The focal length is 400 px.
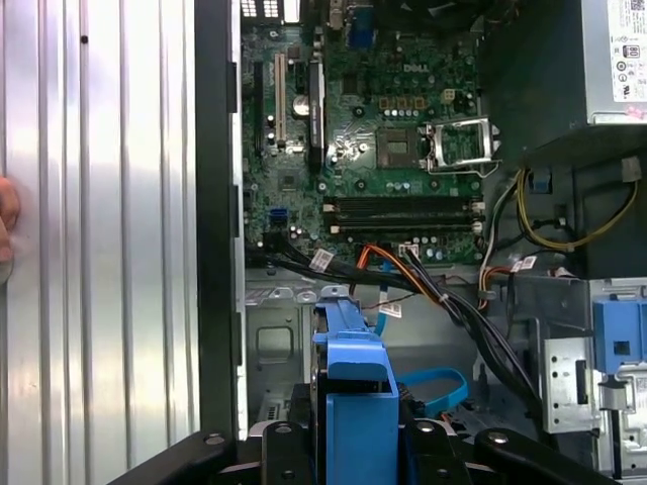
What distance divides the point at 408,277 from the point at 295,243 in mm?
114

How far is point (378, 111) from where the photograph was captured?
15.92 inches

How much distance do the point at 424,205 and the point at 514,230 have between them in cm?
10.5

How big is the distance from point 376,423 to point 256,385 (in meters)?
0.309

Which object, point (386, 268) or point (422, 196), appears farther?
point (422, 196)

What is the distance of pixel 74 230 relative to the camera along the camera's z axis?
15.66 inches

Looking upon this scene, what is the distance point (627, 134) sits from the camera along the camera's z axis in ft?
0.954

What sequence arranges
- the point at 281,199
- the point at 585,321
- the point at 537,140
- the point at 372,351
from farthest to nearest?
the point at 281,199, the point at 537,140, the point at 585,321, the point at 372,351

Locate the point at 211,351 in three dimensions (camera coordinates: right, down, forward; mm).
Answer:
(-63, 59, 231)

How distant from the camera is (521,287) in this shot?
340 mm

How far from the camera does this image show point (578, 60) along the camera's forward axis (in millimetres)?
277

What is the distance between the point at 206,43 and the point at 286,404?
0.313 metres

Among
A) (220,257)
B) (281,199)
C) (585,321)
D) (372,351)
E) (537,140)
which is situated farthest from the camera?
(281,199)

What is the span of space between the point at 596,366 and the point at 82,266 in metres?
0.445

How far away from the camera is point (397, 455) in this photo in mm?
113

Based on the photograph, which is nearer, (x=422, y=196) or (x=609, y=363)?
(x=609, y=363)

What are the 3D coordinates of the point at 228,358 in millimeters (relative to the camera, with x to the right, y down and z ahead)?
(-54, 64, 232)

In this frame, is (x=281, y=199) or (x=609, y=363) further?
(x=281, y=199)

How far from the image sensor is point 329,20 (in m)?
0.386

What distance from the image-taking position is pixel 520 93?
1.149ft

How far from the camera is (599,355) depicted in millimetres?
255

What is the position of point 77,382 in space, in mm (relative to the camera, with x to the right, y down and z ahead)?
(-241, 132, 391)

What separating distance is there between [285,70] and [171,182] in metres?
0.161
